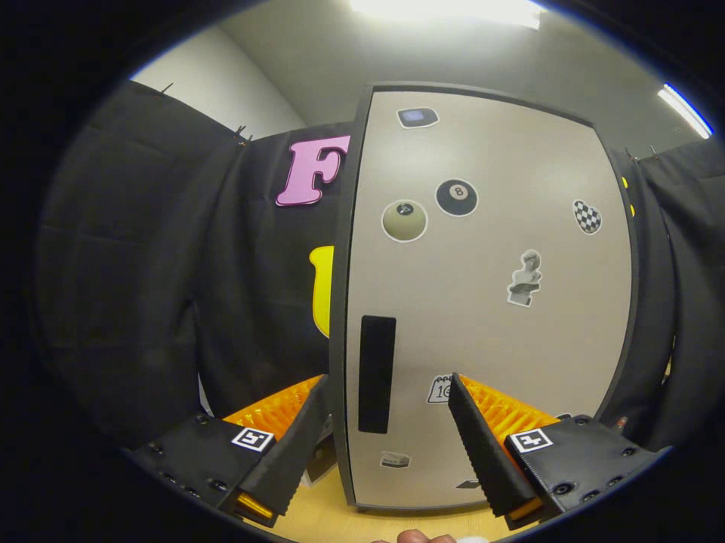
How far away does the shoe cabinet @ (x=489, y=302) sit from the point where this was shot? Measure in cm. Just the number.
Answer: 21.7
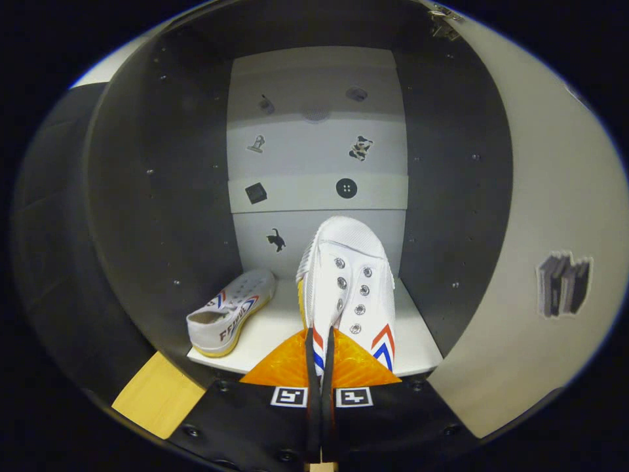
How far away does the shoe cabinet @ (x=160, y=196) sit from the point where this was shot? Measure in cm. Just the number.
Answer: 21.5
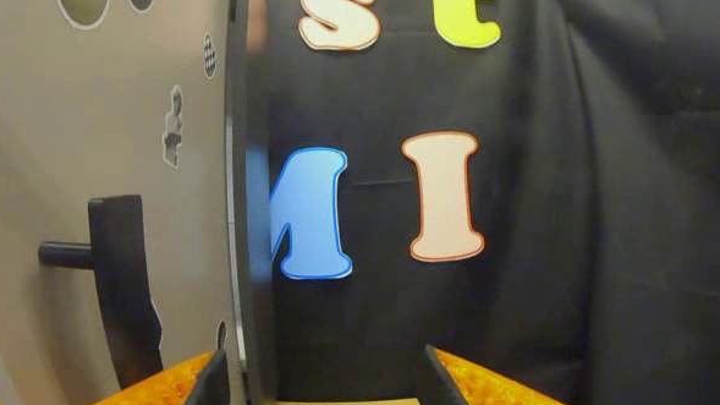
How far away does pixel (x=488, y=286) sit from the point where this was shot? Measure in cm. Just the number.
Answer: 82.4
